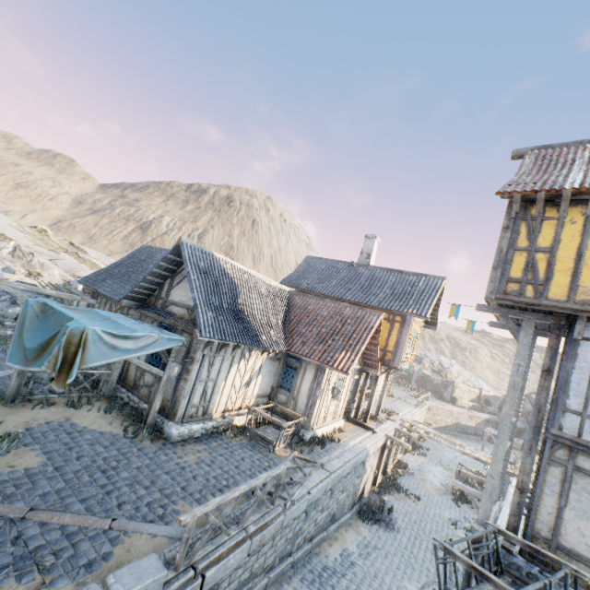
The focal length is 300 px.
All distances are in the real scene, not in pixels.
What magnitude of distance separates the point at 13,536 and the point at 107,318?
5603 mm

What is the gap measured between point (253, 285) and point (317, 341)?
3.94m

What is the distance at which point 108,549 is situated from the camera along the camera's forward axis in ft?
16.8

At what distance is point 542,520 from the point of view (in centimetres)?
693

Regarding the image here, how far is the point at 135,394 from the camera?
1085cm

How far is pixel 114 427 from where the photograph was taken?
9.10m

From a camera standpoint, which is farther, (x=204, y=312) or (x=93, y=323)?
(x=204, y=312)

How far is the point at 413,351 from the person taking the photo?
19.1m

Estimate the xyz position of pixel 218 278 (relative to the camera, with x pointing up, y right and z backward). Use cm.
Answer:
(64, -301, -1166)

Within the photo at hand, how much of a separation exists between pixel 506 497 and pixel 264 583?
11.7 metres

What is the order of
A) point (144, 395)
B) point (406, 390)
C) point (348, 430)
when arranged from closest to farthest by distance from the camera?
point (144, 395), point (348, 430), point (406, 390)

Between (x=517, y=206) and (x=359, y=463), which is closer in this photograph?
(x=517, y=206)

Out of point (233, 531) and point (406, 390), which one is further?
point (406, 390)

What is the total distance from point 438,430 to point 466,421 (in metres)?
5.35

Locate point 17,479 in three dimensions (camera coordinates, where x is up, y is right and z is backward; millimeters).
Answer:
(-3774, -5656, -6023)

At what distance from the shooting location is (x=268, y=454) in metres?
10.4

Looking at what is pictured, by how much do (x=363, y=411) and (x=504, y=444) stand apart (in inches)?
510

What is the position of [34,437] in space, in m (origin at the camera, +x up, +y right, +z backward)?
(-3.61, -6.61, -7.48)

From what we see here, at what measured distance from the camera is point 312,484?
9.02 metres

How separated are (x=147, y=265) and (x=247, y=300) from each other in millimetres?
6366

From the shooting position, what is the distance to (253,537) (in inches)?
252

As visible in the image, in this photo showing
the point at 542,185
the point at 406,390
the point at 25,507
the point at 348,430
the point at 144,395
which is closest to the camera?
the point at 25,507

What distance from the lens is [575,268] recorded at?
285 inches
